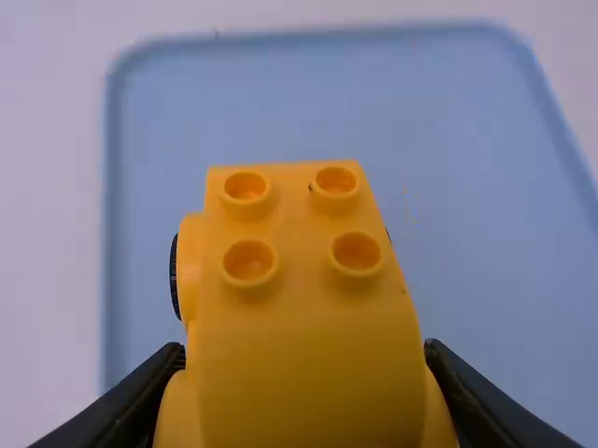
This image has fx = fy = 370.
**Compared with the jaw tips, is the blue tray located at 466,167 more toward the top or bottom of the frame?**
Top.

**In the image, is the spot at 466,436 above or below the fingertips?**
Below.

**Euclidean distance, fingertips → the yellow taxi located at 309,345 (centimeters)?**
3.5 centimeters.

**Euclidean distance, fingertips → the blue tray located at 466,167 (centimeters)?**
18.2 centimeters.

